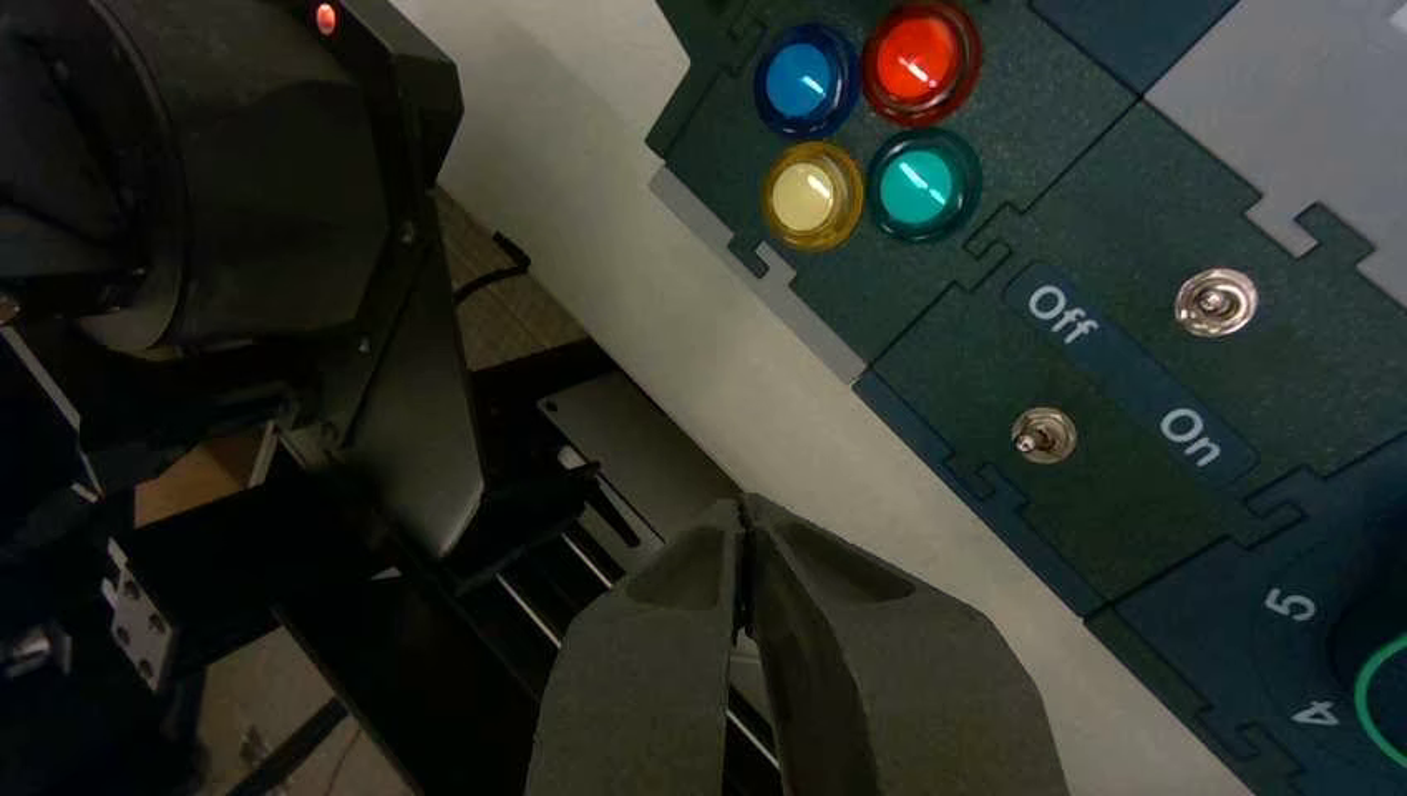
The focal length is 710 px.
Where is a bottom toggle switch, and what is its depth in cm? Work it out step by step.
Location: (1044, 435)
Edge pixels: (1044, 407), (1044, 463)
Span in pixels = 463 - 407 = 56 px
True span ≈ 1.7 cm
Depth = focal length * true span / span in pixels = 710 * 1.7 / 56 = 21.6 cm
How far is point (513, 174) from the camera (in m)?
0.393
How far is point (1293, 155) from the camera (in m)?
0.166
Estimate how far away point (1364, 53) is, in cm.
15.7
